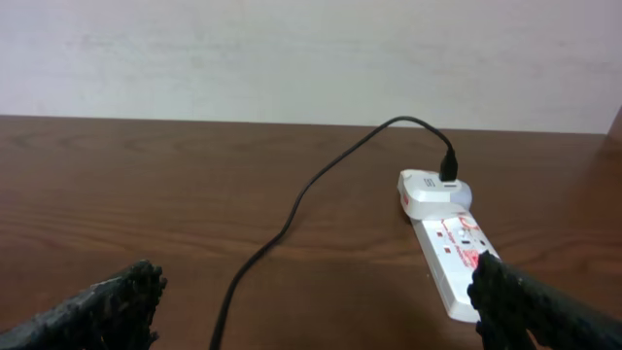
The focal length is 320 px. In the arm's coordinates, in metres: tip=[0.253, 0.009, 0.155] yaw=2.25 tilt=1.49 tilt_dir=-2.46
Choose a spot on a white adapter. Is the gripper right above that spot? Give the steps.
White adapter: at (434, 199)
Spot straight below the gripper: below the image
Error right in the image: about 0.129 m
Error up in the image: about 0.207 m
Image right, in the arm's axes = (cos(yaw), sin(yaw)) = (cos(2.25), sin(2.25)) = (-0.628, 0.778)
Image up, in the arm's axes = (-sin(yaw), cos(yaw)) = (-0.778, -0.628)
Move = error right * image right + error up * image up = 0.129 * (-0.628, 0.778) + 0.207 * (-0.778, -0.628) = (-0.242, -0.030) m
Goal = tip + move = (0.253, 0.009) + (-0.242, -0.030) = (0.011, -0.021) m
Length of the move = sqrt((-0.242)^2 + (-0.030)^2) = 0.244 m
Lined up (within 0.02 m)? 0.244 >= 0.02, so no
